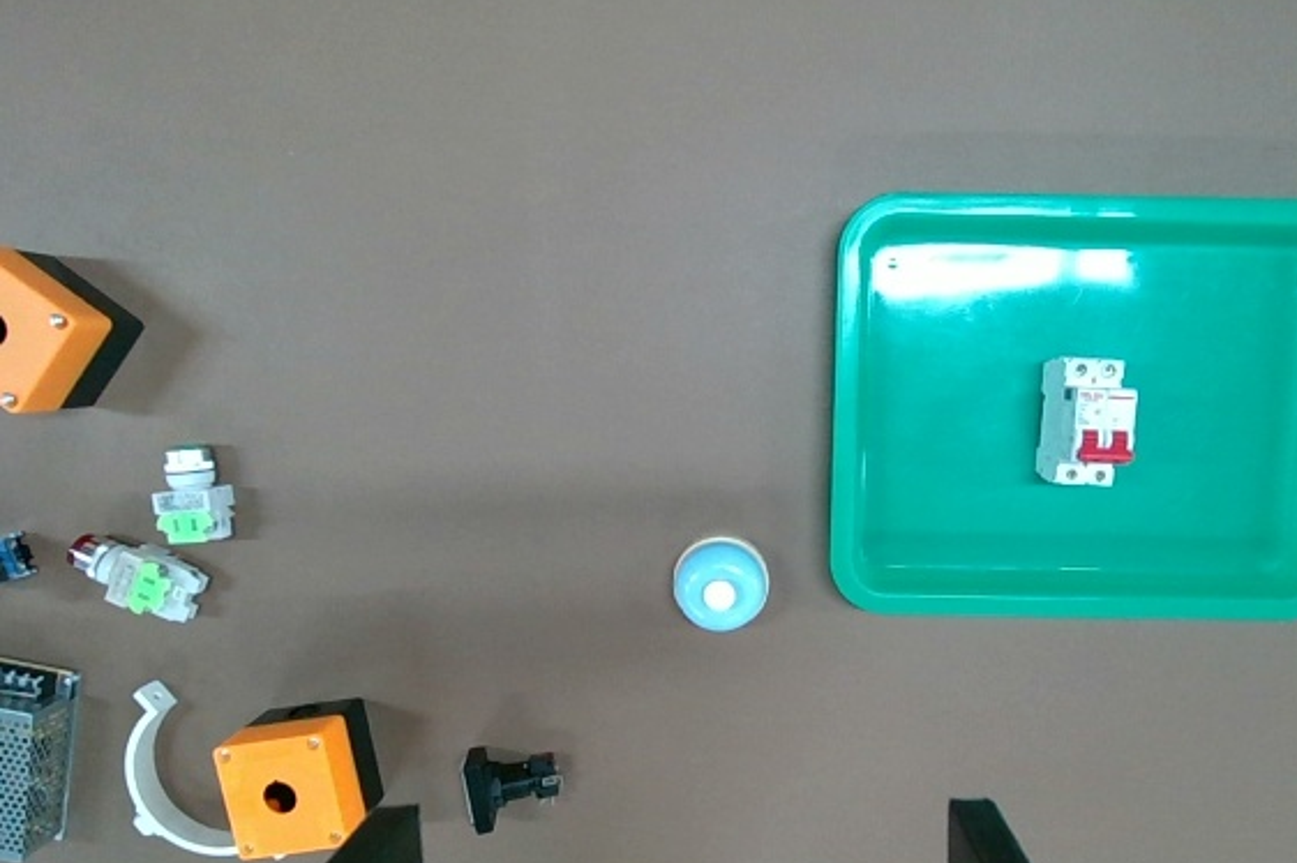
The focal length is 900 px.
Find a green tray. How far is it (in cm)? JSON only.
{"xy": [1233, 305], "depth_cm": 57.1}
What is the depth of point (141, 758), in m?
0.62
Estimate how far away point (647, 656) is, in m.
0.61
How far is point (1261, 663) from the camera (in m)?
0.61
